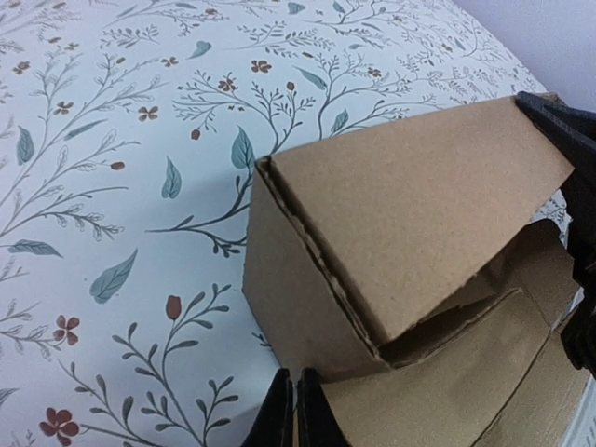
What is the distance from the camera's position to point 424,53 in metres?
0.31

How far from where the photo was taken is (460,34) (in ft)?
1.28

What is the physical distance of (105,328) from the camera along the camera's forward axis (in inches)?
4.74

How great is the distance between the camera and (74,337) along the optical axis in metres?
0.11

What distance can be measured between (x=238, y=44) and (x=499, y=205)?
226 mm

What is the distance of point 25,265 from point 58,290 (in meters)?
0.03

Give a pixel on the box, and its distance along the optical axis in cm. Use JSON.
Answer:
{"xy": [391, 214], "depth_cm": 7.5}

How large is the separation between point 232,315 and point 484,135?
0.429 feet

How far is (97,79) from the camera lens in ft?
0.58

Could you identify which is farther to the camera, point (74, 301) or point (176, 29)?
point (176, 29)

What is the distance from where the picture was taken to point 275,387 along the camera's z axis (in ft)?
0.26

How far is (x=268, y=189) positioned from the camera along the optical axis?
0.08 meters

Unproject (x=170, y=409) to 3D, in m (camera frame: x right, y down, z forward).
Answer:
(-0.054, 0.082, 0.113)

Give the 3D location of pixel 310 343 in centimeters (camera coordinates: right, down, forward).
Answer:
(0.5, 3.7, 9.0)

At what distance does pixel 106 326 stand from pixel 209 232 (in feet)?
0.23

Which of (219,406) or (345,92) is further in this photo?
(345,92)

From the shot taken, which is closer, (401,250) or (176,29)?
(401,250)

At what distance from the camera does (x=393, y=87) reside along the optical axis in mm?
255
